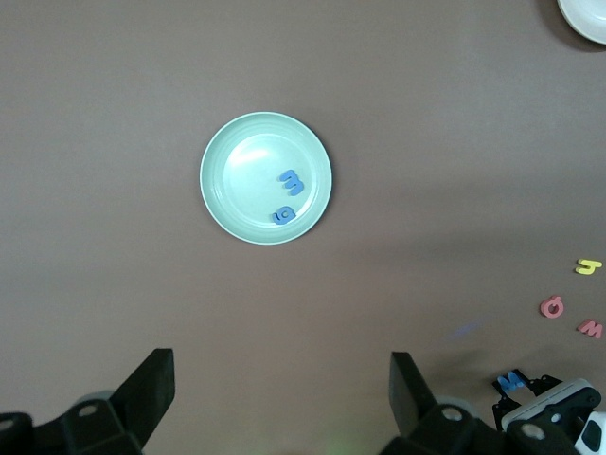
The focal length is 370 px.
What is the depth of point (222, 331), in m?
0.632
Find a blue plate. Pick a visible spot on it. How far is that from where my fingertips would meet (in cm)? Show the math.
Where the fingertips would meet: at (282, 370), depth ≈ 16.4 cm
Blue plate: at (266, 175), depth ≈ 57.2 cm
Forward = object depth - fingertip depth = 57.2 - 16.4 = 40.8 cm
Right of the fingertips ≈ -5.1 cm
Down from the fingertips ≈ -14.9 cm
Straight-line distance = sqrt(forward^2 + right^2 + down^2) = sqrt(40.8^2 + (-5.1)^2 + (-14.9)^2) = 43.7 cm
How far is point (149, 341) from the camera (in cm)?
63.9
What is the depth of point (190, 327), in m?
0.632
